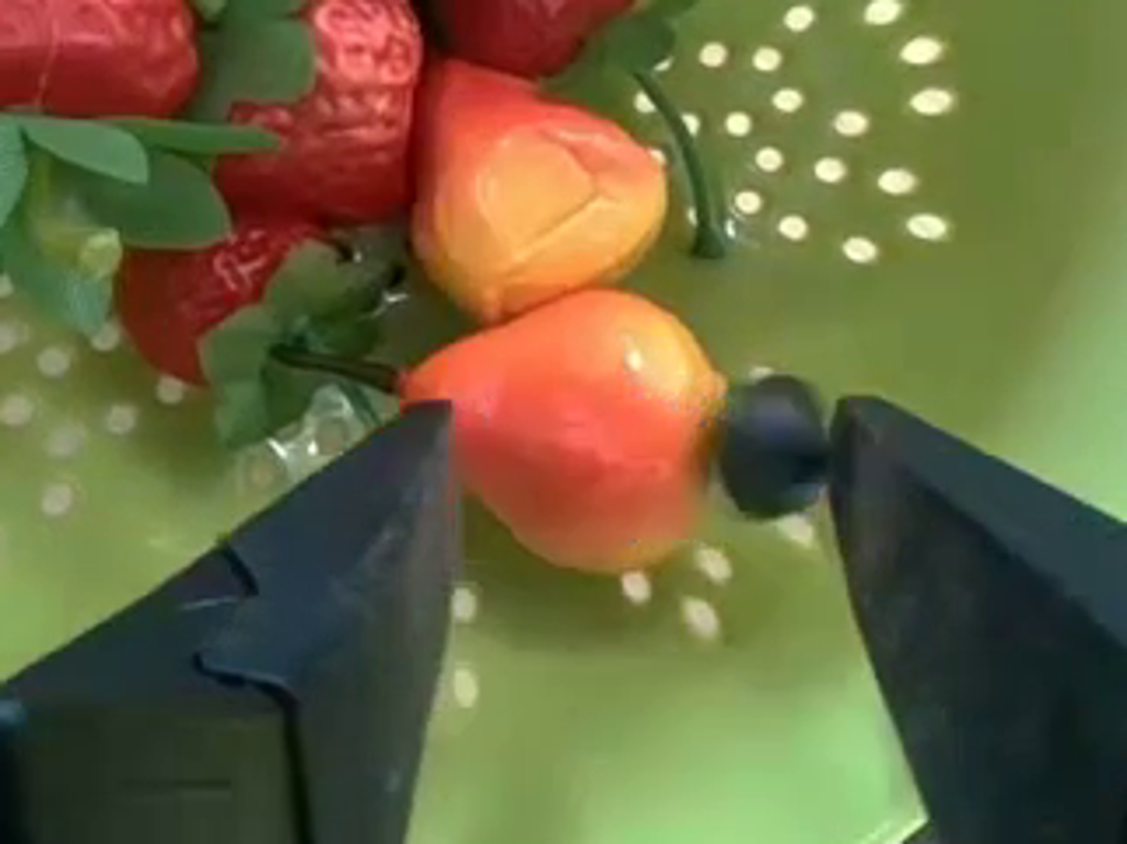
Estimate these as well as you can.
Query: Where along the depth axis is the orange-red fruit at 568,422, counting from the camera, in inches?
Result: Around 4.8 inches.
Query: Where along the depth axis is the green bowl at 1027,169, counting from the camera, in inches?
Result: Around 5.2 inches.
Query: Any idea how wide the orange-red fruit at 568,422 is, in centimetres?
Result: About 2.9 centimetres, judging by the image.
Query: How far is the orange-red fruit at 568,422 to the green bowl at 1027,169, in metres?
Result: About 0.061 metres.
